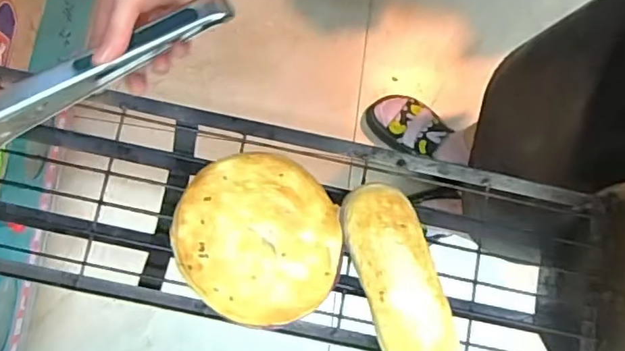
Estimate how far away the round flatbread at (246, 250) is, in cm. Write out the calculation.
Edge pixels: (256, 151), (256, 326)
Actual size: about 12.1 cm
Size in the image = 326 - 151 = 175 px
Focal length: about 540 px
Depth = focal length * actual size / size in the image = 540 * 12.1 / 175 = 37.3 cm
